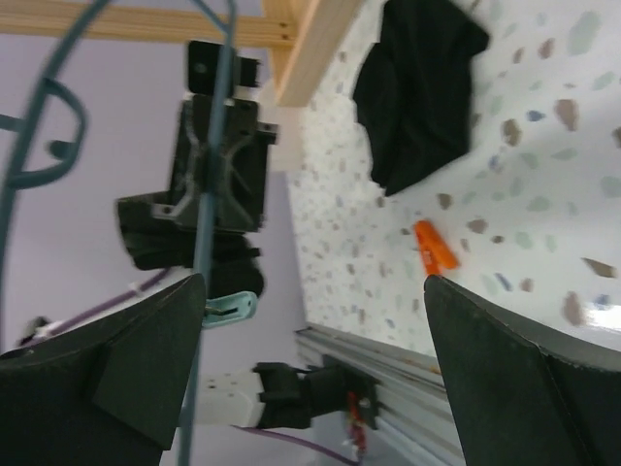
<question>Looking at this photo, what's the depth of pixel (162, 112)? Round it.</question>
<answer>Looks like 84 cm.</answer>
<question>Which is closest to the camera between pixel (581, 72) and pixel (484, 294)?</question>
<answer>Pixel (581, 72) is the nearer one.</answer>
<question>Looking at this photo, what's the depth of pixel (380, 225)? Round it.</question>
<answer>44 cm, roughly.</answer>
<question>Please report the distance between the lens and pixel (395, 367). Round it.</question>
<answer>Looks like 45 cm.</answer>
